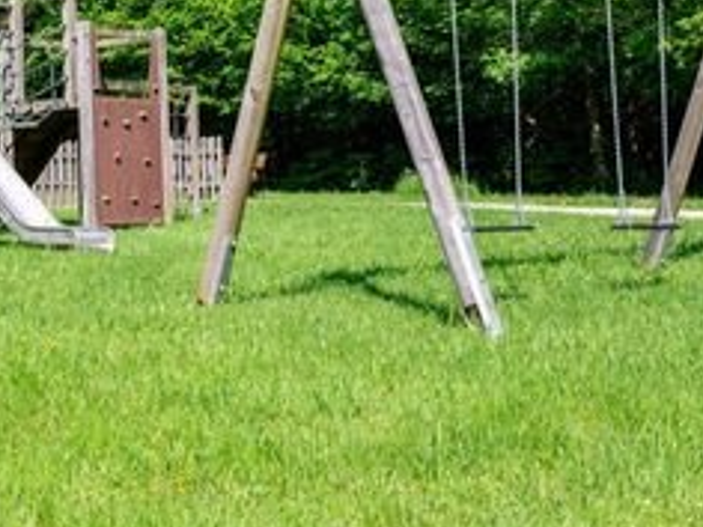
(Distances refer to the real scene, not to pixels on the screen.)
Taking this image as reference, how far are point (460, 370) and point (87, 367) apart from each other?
1.70 metres

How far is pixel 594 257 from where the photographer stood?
10.7m

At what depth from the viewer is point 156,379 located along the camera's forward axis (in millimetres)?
5851

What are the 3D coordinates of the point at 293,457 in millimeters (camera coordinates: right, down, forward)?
(-199, 642, 4548)

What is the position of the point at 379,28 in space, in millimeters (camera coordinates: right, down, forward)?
(164, -1358, 7686)

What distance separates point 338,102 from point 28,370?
24185 millimetres

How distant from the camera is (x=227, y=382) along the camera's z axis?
5788mm

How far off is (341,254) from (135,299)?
10.1 ft

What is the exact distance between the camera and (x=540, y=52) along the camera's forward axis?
2536 cm

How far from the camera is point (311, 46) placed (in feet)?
96.3

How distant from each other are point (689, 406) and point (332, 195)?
21020 mm

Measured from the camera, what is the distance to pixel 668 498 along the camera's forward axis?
4.06m

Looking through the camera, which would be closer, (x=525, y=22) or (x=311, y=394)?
(x=311, y=394)

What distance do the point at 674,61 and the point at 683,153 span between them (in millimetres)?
14110

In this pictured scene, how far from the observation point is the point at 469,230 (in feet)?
24.0

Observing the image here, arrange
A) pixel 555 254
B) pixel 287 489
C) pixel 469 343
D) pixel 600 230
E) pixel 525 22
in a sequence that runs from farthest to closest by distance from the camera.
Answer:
pixel 525 22, pixel 600 230, pixel 555 254, pixel 469 343, pixel 287 489

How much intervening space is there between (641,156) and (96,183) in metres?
14.8

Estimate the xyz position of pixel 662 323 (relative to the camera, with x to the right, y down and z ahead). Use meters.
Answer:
(1.62, 0.30, 7.28)

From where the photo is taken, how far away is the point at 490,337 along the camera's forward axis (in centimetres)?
687

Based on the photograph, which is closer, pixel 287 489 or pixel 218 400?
pixel 287 489

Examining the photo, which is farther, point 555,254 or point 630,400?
point 555,254

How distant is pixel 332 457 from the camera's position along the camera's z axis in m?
4.54

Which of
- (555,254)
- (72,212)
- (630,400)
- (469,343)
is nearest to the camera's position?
(630,400)
